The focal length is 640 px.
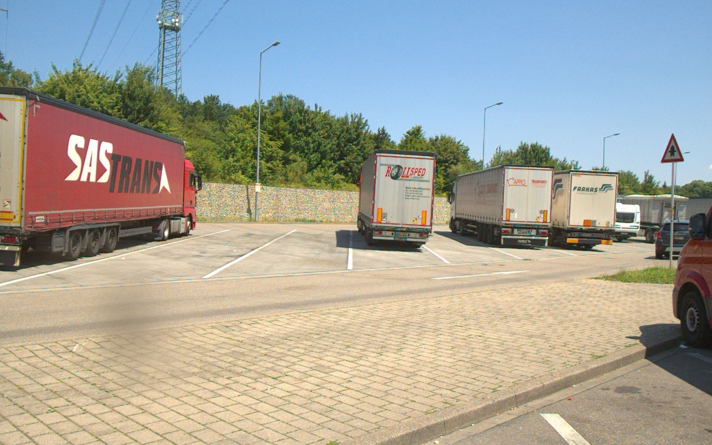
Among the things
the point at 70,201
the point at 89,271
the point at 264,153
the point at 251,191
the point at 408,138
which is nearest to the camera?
the point at 89,271

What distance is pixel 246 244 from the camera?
26.3m

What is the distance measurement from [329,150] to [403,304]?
48.2 meters

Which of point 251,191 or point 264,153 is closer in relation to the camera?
point 251,191

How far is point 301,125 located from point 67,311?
160 feet

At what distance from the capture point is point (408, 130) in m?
70.6

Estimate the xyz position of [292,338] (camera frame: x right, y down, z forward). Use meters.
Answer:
(-0.71, 1.24, 7.23)

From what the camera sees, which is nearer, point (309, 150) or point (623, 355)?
point (623, 355)

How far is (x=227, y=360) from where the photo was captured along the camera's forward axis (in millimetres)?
6197

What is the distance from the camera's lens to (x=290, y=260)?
20.6 m

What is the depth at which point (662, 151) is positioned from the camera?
1707 centimetres

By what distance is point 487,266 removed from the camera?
21242mm

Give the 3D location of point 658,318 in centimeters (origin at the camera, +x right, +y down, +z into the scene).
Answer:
(453, 137, 954)

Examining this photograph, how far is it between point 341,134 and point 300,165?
7293mm

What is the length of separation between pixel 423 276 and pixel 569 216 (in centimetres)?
1889

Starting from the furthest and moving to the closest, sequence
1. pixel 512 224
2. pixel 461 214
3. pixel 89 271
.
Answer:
pixel 461 214 > pixel 512 224 > pixel 89 271

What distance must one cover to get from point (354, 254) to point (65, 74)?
103 feet

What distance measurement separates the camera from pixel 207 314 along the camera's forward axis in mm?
9498

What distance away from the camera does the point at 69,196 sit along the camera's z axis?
1691cm

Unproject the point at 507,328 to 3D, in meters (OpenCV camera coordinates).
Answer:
(2.00, 1.33, 8.43)

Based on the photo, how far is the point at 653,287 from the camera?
44.2 feet

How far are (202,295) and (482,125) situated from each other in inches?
2373

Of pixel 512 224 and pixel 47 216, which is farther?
pixel 512 224
